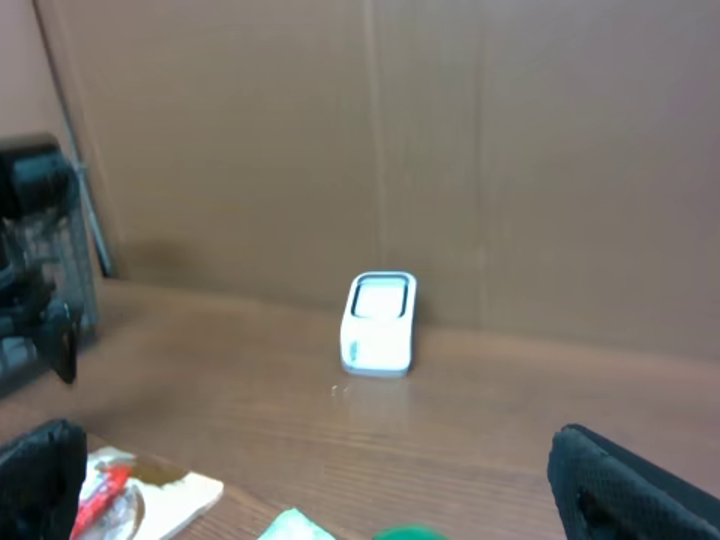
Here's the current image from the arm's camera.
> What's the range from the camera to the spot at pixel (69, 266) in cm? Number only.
69.2
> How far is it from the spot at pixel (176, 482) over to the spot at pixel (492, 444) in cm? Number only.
31.3
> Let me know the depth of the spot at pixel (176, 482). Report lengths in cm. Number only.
45.9
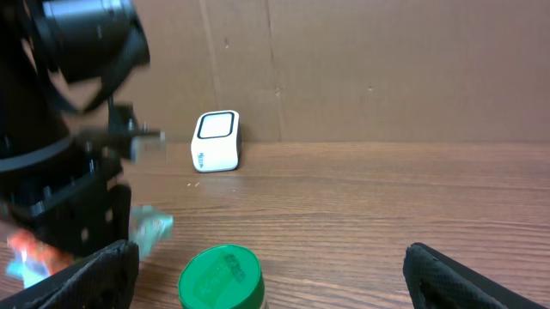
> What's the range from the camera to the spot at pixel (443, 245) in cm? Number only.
32.5
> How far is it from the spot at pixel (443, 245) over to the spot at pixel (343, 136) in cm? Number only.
32.9
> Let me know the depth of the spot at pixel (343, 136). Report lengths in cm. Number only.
61.6
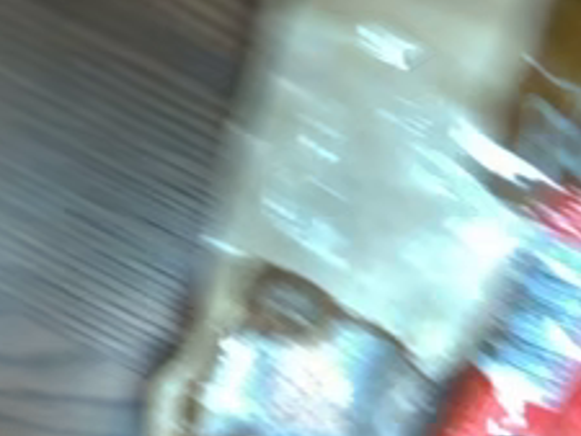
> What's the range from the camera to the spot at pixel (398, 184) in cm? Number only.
18.4
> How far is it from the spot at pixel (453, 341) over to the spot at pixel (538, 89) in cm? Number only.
5.6
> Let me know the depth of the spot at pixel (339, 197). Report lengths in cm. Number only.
18.8
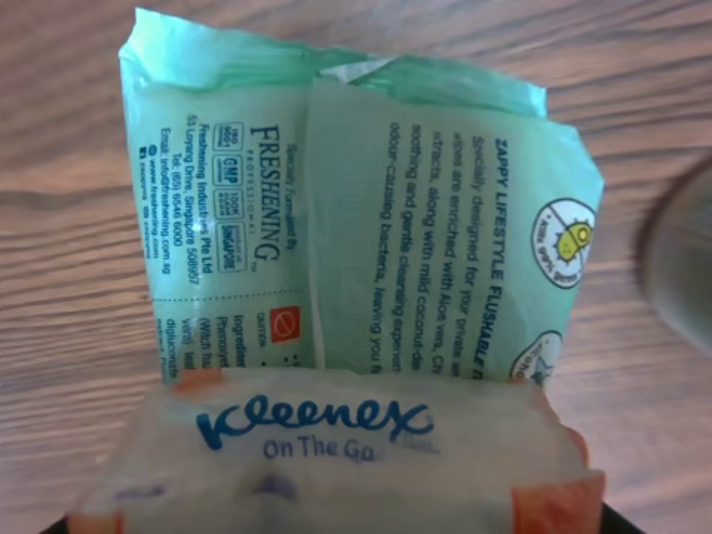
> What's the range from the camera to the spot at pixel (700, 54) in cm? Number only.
14.2
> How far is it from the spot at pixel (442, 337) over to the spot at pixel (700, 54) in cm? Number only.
13.4
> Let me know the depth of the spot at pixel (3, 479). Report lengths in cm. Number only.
19.9
